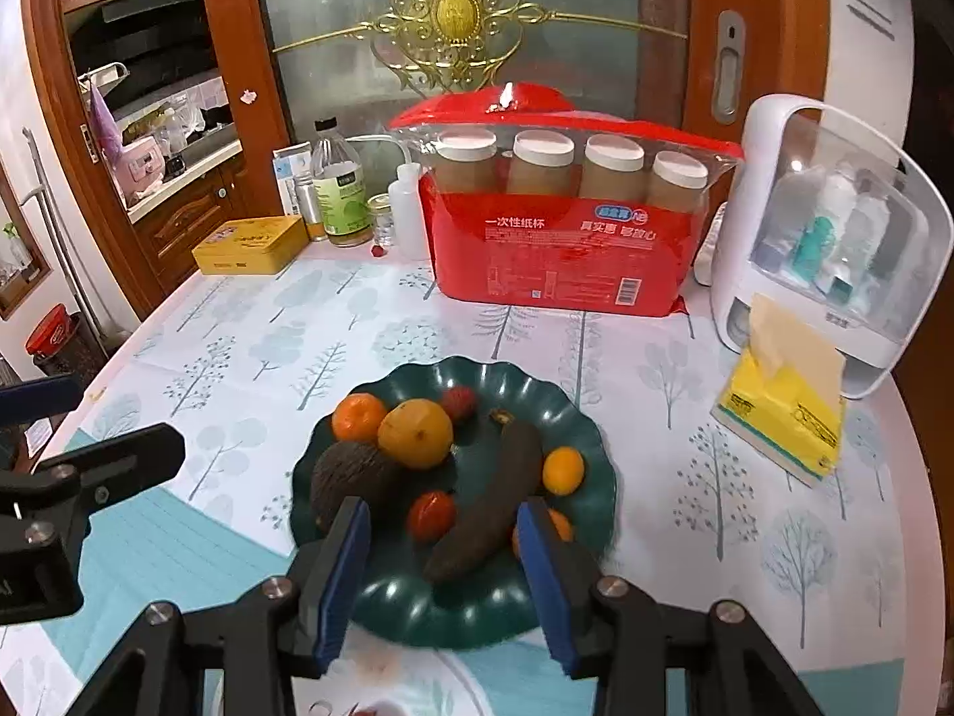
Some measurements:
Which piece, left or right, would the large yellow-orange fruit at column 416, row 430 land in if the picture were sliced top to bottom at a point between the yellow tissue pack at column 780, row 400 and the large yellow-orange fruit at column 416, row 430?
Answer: left
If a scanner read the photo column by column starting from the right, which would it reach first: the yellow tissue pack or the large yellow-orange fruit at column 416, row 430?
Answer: the yellow tissue pack
